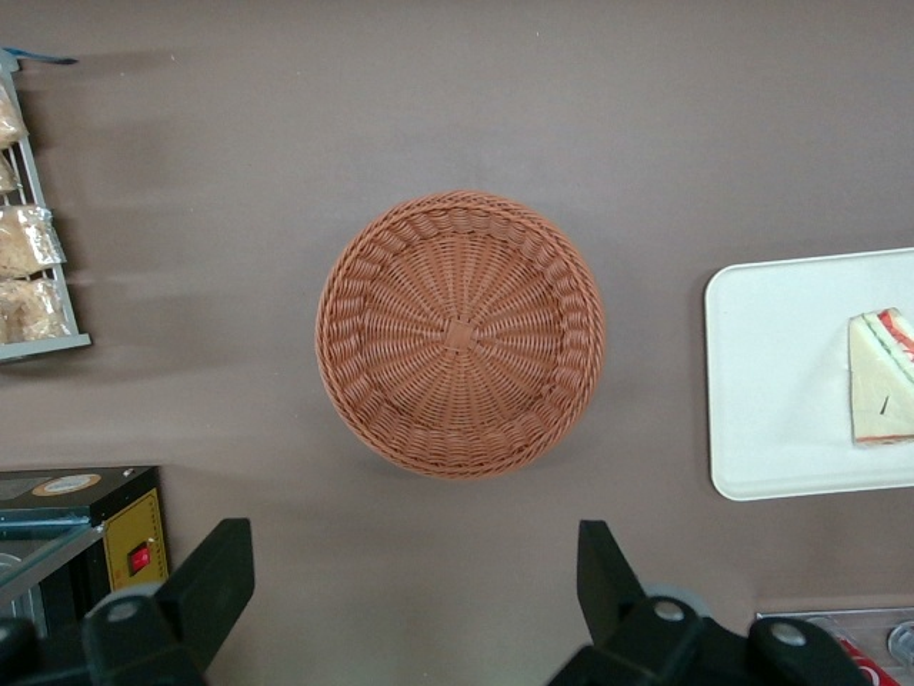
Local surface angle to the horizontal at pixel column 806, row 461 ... 0 deg
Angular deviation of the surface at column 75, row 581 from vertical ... 61 deg
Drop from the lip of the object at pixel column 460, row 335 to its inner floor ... 4.6 centimetres
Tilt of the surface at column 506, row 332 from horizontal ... 1 deg
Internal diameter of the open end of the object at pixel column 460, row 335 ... 27.5 centimetres
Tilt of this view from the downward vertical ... 7 deg
